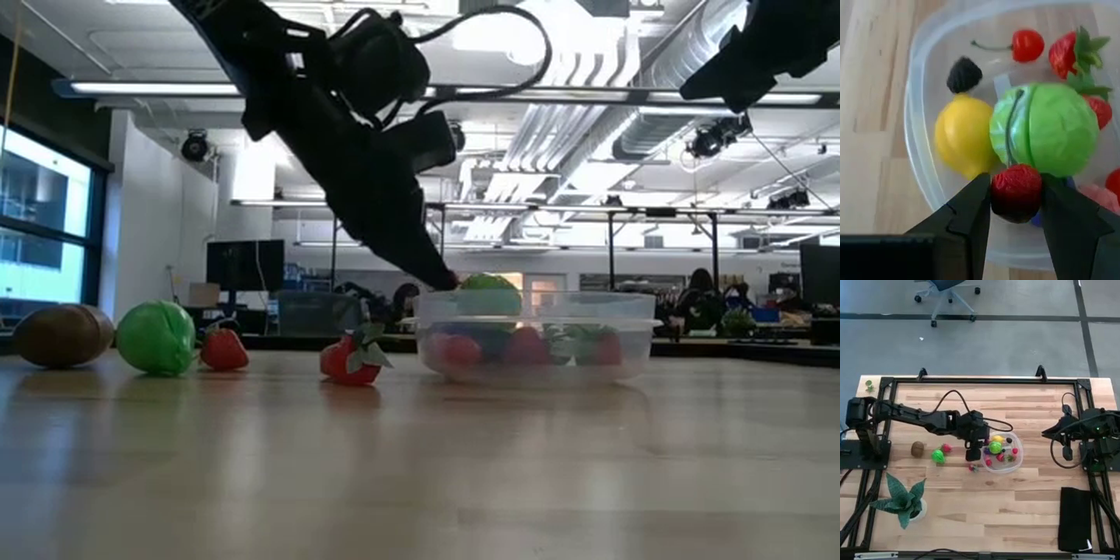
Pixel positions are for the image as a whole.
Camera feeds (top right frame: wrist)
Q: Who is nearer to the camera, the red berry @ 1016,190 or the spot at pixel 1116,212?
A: The red berry @ 1016,190.
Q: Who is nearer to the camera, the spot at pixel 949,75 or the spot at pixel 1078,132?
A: The spot at pixel 1078,132.
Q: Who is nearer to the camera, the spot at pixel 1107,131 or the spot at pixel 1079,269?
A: The spot at pixel 1079,269.
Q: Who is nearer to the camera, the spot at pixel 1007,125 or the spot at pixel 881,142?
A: The spot at pixel 1007,125.
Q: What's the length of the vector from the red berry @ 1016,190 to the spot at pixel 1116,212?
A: 0.083 m.
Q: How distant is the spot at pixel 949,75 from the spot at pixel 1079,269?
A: 0.151 m.
